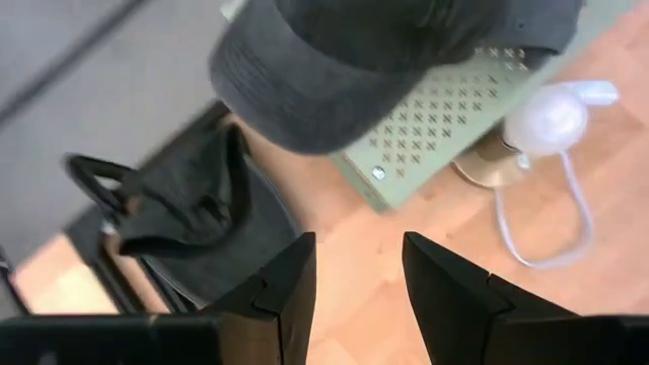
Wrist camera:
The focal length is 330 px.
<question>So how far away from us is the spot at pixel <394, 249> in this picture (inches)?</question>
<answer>15.8 inches</answer>
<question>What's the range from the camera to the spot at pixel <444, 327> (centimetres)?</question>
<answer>7.6 centimetres</answer>
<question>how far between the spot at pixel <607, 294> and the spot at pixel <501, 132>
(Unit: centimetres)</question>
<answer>24.6 centimetres</answer>
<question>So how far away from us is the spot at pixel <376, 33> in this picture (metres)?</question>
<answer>0.204 metres</answer>
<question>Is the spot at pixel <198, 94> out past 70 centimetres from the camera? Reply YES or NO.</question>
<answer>YES</answer>
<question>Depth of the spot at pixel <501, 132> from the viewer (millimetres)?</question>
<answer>306 millimetres</answer>
